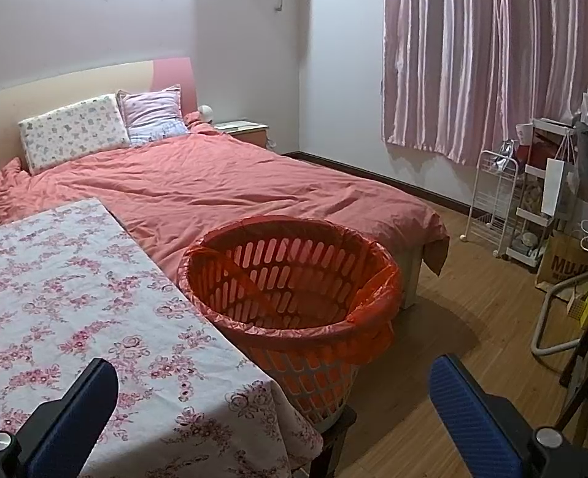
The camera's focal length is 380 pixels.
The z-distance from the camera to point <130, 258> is 462 millimetres.
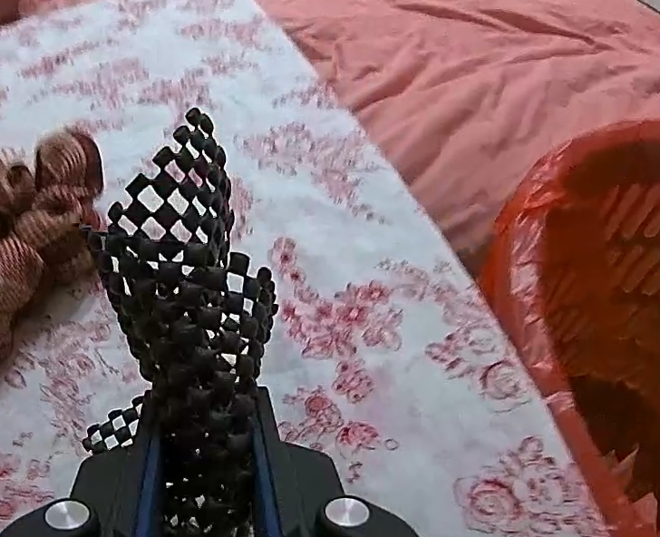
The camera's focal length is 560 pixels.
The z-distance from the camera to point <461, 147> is 663 millimetres.
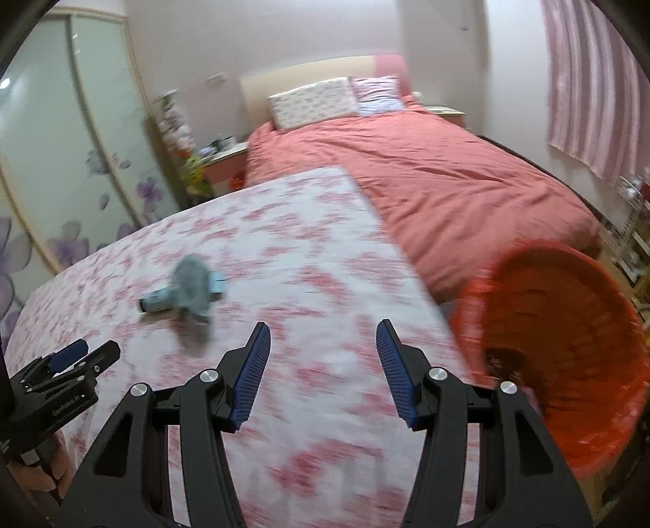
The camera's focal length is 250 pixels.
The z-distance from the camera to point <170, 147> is 1657 millimetres.
